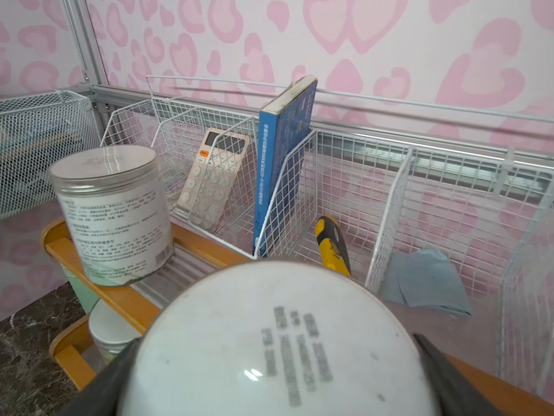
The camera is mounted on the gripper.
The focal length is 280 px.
For this image, determine the depth of pixel (73,201). (in centimetres) -> It's 21.7cm away.
Along the viewing direction, how far away is pixel (146,272) (centimetres)? -> Roughly 26.3cm from the viewpoint.
distance camera pixel (281,30)
(in centimetres) -> It's about 36.5cm away.
